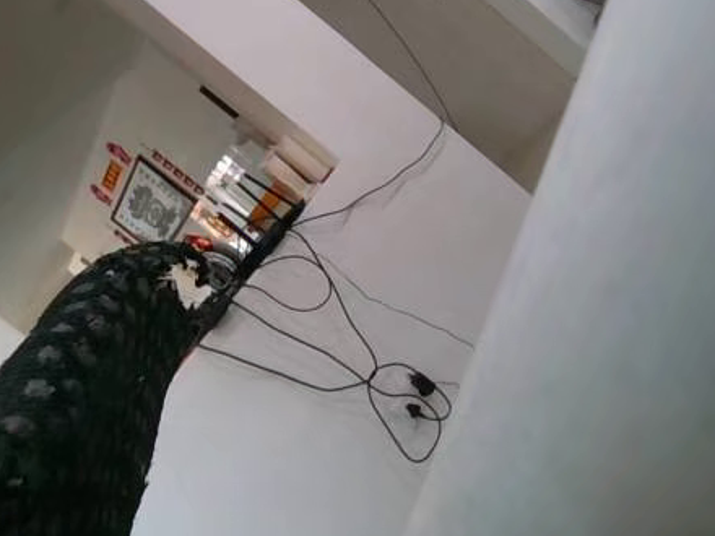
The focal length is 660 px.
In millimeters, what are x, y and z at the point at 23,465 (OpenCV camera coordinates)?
(-30, 17, 58)

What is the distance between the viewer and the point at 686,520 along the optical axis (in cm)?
15.5

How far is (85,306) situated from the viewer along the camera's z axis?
0.078 meters

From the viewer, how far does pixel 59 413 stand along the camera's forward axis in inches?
2.54

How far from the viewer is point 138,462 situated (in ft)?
0.244

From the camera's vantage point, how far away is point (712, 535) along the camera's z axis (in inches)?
6.00

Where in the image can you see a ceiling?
[5, 15]

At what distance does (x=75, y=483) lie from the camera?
6.2 cm

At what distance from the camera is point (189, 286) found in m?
0.094

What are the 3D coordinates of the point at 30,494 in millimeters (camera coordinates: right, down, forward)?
(-28, 20, 57)

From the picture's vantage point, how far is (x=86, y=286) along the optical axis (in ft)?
0.279
